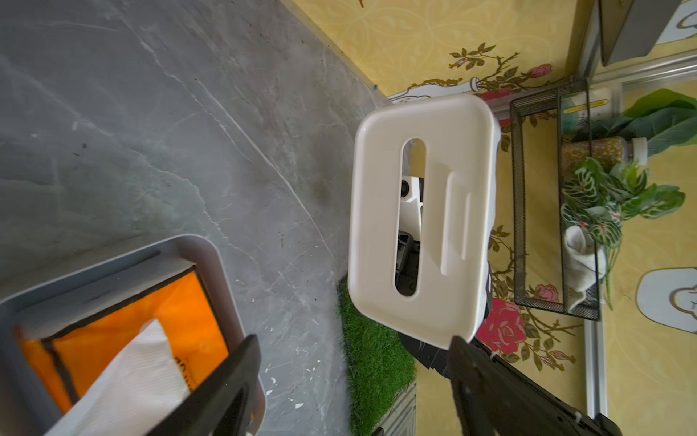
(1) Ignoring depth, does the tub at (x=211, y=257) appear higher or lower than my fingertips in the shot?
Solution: In the shot, the tub at (x=211, y=257) appears higher than the fingertips.
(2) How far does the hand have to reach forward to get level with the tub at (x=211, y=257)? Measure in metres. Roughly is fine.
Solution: The tub at (x=211, y=257): 0.10 m.
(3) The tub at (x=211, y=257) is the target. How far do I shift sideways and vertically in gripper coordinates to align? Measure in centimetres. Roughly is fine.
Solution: Move the gripper 11 cm to the left and 3 cm down.
